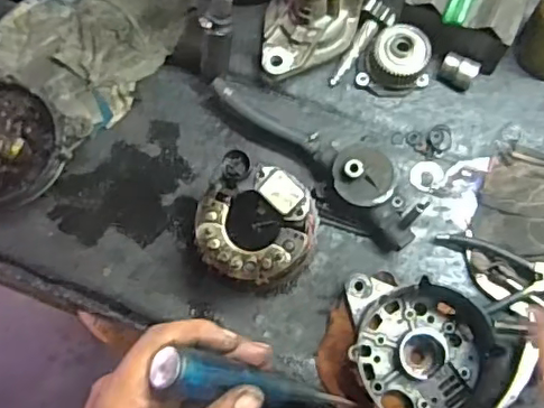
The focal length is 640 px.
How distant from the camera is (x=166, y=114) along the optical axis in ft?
2.42

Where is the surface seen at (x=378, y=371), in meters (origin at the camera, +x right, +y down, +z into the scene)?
(0.106, 0.165, 0.629)

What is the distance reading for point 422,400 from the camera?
61.7cm

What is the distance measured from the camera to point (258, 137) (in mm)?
719

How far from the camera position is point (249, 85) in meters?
0.74

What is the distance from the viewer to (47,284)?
2.342 feet

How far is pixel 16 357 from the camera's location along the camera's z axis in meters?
1.51

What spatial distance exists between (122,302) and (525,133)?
47.4 cm

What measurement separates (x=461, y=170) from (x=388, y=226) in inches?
4.32

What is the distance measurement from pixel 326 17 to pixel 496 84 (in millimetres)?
209

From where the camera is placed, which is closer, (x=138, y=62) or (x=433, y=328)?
(x=433, y=328)

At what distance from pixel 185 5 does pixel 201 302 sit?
34.6 cm

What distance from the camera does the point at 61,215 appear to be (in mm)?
718

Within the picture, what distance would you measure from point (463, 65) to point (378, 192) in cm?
18.0

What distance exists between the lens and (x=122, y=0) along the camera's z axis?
74.9 cm

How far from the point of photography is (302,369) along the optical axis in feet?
2.17

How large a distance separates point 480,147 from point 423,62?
11.5 cm

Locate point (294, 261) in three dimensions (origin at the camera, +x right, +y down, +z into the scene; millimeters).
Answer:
(23, 56, 626)

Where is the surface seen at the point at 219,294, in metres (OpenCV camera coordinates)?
(-0.053, 0.095, 0.682)

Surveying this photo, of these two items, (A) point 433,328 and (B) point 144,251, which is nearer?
(A) point 433,328

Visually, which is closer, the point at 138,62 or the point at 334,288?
the point at 334,288
